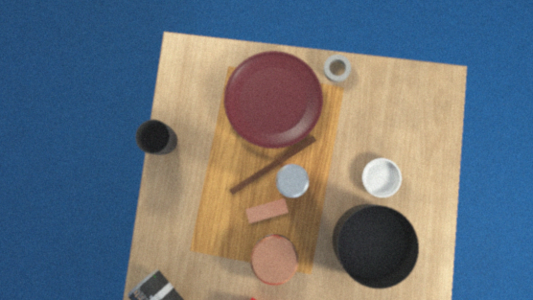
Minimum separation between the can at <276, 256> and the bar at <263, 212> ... 2.9 centimetres
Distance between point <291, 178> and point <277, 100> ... 19.9 centimetres
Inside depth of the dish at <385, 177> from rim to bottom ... 1.3 centimetres
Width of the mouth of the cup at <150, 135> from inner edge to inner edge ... 5.7 centimetres
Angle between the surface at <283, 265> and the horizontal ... 0 degrees
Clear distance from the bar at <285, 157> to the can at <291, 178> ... 1.0 centimetres
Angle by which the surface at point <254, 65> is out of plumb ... 64 degrees
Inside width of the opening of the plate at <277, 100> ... 17.7 centimetres
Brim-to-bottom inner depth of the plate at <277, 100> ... 1.4 centimetres
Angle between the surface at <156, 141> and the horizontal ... 0 degrees
